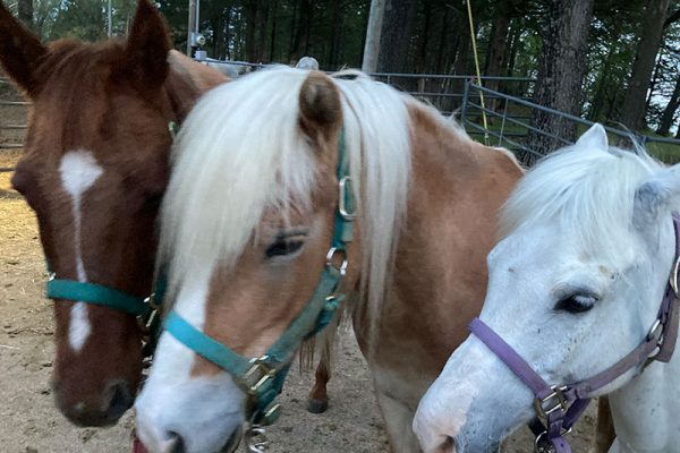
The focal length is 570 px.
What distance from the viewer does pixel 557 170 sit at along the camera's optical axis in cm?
163

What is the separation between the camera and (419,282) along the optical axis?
6.36 feet

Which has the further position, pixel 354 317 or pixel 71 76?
pixel 354 317

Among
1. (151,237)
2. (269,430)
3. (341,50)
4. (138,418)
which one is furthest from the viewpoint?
(341,50)

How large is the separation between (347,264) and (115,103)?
0.80 m

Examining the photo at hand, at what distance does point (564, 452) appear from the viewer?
165 cm

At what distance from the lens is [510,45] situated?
26.2m

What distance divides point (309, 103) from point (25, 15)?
1229cm

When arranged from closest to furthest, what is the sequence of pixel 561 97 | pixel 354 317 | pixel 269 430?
pixel 354 317 → pixel 269 430 → pixel 561 97

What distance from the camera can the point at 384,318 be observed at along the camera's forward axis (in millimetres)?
2025

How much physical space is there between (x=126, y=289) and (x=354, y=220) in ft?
2.23

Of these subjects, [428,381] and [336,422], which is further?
[336,422]

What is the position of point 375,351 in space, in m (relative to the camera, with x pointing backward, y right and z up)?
(-2.13, 0.13, -0.47)

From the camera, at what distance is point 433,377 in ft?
6.86

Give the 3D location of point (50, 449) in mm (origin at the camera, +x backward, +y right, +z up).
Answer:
(-3127, -1583, -1217)

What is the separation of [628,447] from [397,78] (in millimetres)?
9387

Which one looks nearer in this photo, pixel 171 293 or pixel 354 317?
pixel 171 293

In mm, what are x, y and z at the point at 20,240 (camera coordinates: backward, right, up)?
(-6098, -3401, -151)

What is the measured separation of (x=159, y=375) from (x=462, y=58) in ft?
67.6

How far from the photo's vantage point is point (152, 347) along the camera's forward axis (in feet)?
5.95

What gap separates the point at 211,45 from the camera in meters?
31.4

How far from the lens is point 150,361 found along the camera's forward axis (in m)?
1.88

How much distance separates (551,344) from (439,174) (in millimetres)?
744
